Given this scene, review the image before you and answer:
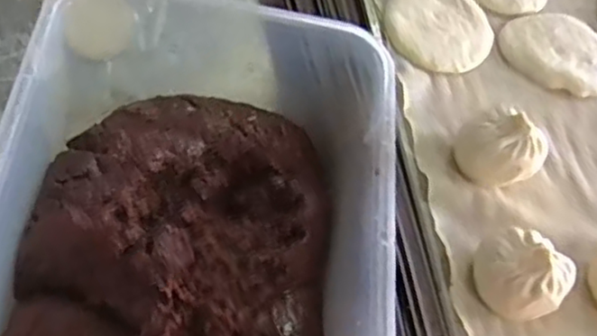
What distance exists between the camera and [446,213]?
494 millimetres

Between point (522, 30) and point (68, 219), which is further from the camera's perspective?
point (522, 30)

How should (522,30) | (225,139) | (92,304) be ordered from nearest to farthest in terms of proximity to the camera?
(92,304)
(225,139)
(522,30)

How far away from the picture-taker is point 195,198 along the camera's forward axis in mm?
530

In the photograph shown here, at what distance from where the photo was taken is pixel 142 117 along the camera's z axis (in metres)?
0.55

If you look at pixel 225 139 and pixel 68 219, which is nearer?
pixel 68 219

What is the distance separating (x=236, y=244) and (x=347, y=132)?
15.0cm

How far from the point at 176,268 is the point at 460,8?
33.6 cm

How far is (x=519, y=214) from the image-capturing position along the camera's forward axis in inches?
19.90

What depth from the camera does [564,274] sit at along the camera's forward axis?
44.4 cm

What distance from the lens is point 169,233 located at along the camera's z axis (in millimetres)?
466

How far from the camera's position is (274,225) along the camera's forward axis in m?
0.53

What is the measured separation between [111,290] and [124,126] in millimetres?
153

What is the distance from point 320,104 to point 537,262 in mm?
270

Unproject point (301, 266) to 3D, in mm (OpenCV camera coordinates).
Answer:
(1, 76, 505)

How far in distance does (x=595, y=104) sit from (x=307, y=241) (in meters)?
0.27

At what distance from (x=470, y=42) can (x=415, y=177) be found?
0.499 ft

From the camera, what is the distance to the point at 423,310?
47.6cm

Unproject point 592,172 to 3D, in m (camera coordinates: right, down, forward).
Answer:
(0.217, 0.008, 0.555)

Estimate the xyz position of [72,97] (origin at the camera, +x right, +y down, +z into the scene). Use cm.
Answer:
(-21.3, -6.7, 60.2)

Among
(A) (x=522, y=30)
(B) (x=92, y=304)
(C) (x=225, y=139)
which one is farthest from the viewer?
(A) (x=522, y=30)

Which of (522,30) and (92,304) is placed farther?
(522,30)

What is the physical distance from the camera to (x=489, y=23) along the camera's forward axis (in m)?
0.62
